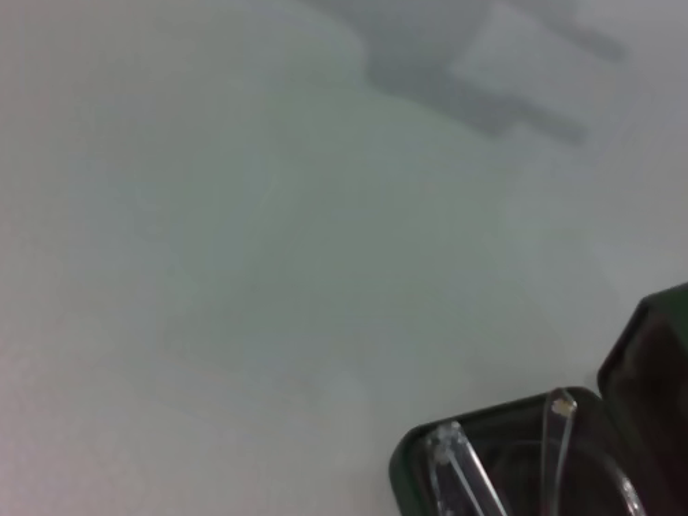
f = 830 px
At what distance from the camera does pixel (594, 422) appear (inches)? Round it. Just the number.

9

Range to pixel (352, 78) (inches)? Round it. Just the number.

12

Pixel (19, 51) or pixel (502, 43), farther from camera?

pixel (502, 43)

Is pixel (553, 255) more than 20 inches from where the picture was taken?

No

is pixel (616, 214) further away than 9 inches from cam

Yes

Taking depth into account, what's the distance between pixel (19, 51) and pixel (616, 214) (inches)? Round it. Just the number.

9

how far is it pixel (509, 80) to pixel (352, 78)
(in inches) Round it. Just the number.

3

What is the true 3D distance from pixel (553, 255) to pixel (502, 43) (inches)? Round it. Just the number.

4

